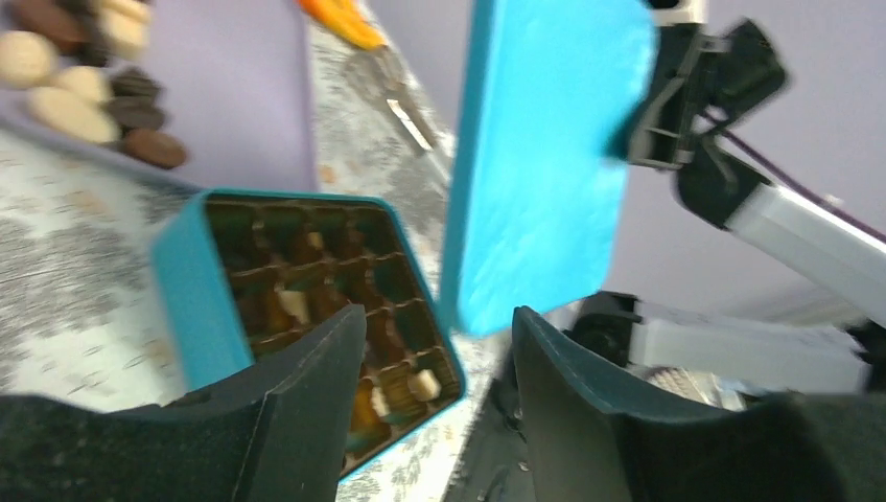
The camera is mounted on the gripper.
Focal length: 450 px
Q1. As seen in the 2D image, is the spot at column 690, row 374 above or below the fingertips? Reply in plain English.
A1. The spot at column 690, row 374 appears below the fingertips in the 2D image.

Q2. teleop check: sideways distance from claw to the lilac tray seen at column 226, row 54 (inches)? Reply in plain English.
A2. Centering the tool tip on the lilac tray seen at column 226, row 54 calls for a sideways translation of 7.6 in left.

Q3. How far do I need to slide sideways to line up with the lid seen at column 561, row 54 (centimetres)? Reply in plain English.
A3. The sideways correction needed to align the end effector with the lid seen at column 561, row 54 is 5.6 cm right.

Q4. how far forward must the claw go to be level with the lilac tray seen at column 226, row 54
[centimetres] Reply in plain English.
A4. The lilac tray seen at column 226, row 54 lies ahead of the gripper tips, along the gripper axis, by 31.1 cm.

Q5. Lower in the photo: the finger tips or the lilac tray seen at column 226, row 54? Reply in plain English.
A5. The finger tips are lower in the photo.

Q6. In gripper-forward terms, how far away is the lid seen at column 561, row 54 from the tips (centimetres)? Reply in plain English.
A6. The forward distance from the fingertips along the gripper's axis to the lid seen at column 561, row 54 is 12.3 cm.

